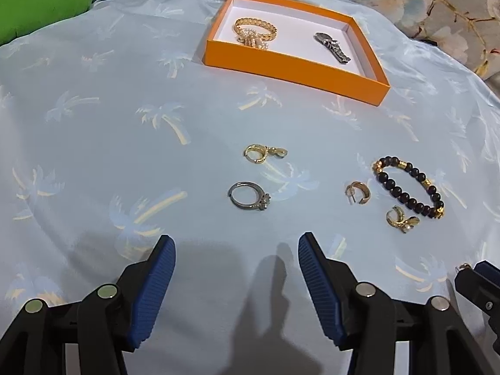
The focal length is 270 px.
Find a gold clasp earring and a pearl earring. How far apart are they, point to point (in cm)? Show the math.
Gold clasp earring: pixel (263, 152), depth ≈ 19.0 cm
Pearl earring: pixel (401, 219), depth ≈ 16.5 cm
Difference in the image plane ≈ 11.2 cm
Depth difference = 19.0 - 16.5 = 2.5 cm
Straight-line distance = √(difference in the image plane² + depth difference²) = √(11.2² + 2.5²) = 11.5 cm
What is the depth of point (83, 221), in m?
0.131
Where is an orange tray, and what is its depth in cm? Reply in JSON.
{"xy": [291, 71], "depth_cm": 26.3}
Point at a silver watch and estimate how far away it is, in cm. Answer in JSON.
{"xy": [332, 46], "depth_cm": 33.3}
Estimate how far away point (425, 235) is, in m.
0.161
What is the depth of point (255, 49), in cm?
25.1
